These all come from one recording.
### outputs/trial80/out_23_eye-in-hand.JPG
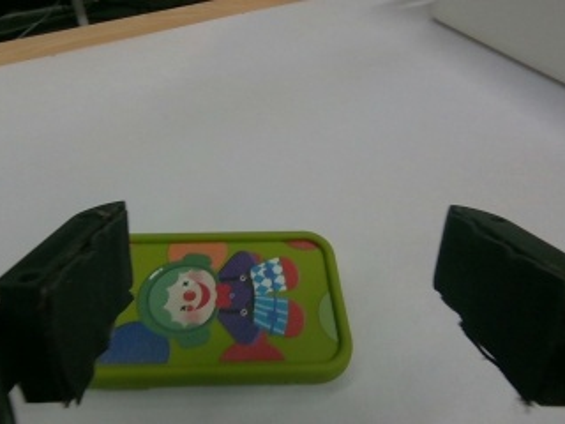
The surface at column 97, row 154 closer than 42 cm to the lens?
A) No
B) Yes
B
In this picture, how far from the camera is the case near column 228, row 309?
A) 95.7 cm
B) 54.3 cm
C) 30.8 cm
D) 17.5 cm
D
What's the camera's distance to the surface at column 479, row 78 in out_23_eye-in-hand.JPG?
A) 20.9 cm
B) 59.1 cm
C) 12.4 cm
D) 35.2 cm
D
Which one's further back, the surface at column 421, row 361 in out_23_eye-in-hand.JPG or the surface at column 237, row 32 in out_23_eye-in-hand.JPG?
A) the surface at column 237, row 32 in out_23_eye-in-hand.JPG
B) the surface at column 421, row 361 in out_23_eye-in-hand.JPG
A
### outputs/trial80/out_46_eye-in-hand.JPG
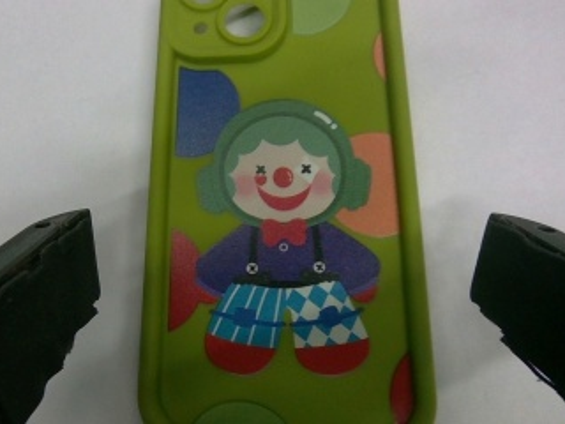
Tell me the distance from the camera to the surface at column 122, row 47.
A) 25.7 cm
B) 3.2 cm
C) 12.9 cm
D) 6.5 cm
C
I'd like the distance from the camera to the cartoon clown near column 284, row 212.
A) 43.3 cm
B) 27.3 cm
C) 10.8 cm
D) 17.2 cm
C
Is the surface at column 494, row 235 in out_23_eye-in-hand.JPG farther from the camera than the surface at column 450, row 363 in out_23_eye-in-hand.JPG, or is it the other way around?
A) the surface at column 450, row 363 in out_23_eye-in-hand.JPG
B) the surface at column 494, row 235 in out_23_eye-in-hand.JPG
A
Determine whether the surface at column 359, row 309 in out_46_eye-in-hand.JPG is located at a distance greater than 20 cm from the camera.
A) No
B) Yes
A
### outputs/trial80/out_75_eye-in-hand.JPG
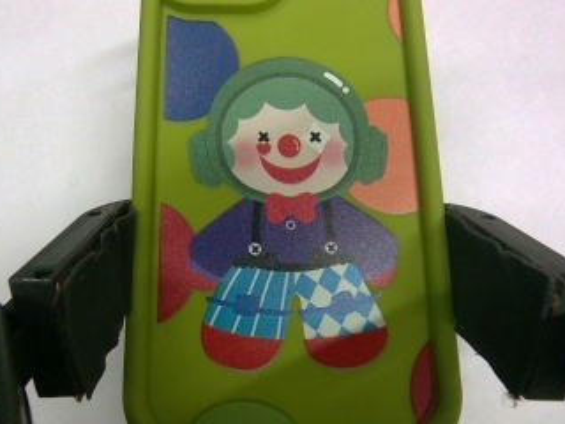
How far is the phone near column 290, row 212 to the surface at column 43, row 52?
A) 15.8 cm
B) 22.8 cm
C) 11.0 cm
A
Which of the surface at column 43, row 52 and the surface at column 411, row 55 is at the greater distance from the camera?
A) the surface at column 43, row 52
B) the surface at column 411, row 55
A
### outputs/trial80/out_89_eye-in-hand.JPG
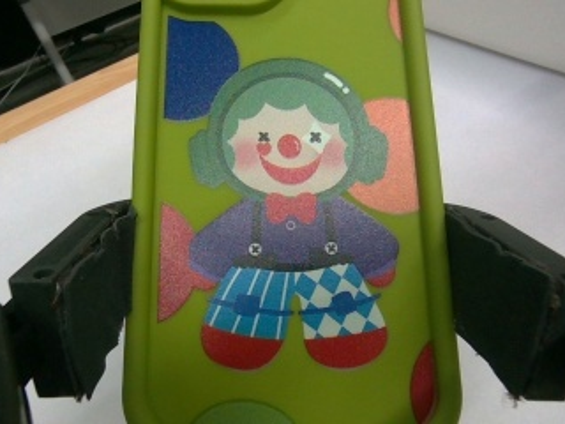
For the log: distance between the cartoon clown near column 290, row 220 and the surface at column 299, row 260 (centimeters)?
0.9 cm
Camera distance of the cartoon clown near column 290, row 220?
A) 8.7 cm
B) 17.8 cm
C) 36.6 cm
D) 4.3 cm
A
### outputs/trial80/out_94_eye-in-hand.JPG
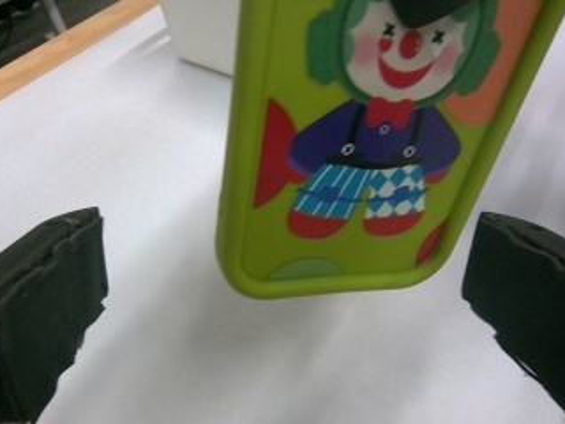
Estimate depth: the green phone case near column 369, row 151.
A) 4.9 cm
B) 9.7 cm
B
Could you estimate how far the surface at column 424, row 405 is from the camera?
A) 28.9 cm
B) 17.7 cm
B
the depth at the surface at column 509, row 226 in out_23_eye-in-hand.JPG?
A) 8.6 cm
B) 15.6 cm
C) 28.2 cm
A
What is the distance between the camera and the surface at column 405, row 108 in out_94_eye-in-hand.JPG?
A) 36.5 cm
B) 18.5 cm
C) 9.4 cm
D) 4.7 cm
C
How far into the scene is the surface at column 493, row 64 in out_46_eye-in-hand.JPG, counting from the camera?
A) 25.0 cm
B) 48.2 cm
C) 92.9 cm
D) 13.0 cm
D
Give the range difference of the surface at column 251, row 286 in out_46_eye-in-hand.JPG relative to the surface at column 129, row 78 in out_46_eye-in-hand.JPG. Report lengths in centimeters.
-2.2 cm
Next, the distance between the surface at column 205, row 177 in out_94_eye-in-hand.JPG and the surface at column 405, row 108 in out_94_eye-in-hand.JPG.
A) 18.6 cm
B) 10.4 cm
A
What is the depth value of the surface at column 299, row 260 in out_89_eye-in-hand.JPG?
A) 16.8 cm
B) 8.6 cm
B
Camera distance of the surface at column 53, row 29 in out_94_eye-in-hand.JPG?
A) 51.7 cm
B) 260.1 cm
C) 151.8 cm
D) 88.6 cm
C
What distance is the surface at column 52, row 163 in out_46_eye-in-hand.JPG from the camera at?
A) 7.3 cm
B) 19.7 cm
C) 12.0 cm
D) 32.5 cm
C
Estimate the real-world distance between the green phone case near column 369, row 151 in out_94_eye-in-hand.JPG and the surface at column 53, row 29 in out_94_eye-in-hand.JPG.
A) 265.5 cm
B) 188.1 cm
B
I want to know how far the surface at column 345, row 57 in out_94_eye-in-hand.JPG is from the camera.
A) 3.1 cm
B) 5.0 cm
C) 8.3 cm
C
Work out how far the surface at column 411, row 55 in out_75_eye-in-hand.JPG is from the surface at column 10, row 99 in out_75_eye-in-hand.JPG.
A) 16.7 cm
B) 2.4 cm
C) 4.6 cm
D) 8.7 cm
A
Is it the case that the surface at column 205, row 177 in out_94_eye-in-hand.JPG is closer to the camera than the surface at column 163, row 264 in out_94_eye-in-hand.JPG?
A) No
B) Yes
A
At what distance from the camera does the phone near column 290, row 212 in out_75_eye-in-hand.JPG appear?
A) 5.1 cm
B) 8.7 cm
B
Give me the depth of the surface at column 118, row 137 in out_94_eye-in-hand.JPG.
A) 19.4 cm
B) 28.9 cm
B
